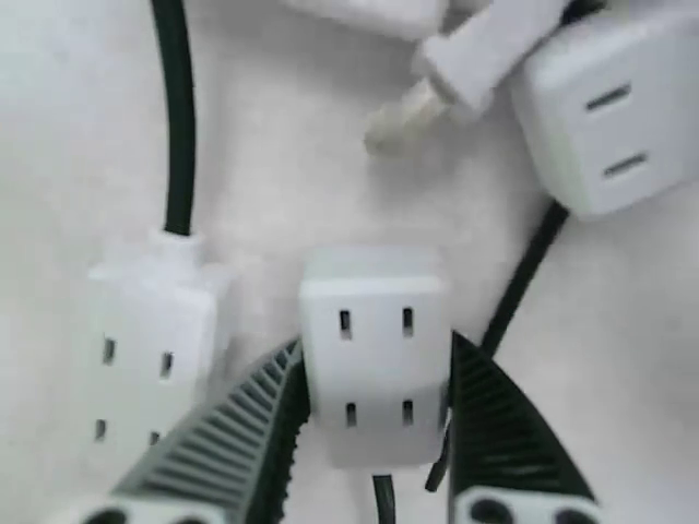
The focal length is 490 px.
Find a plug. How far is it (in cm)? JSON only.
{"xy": [375, 319], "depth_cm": 10.0}
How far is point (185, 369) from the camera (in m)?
0.12
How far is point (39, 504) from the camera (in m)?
0.16
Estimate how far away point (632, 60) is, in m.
0.09
